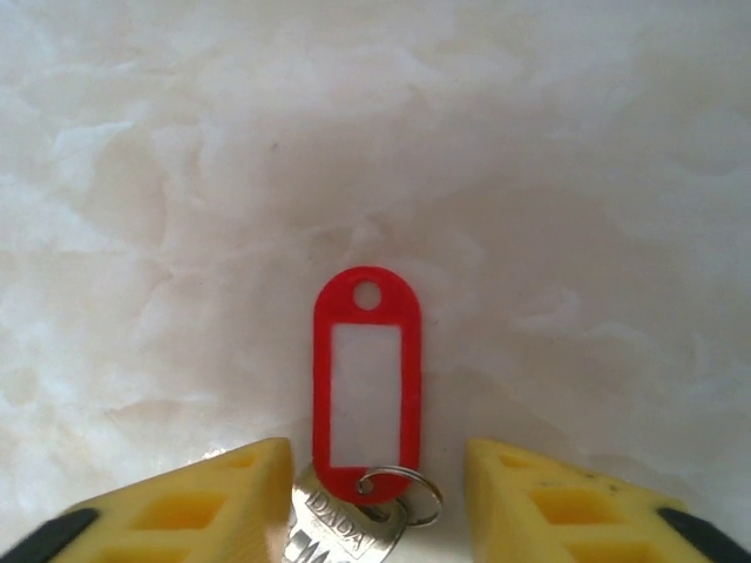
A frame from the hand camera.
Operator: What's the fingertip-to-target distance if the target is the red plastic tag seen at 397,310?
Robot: About 31 millimeters straight-line.
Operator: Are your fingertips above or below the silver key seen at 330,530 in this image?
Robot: The fingertips appear above the silver key seen at 330,530 in the image.
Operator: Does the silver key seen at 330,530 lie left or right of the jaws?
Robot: Left, no doubt.
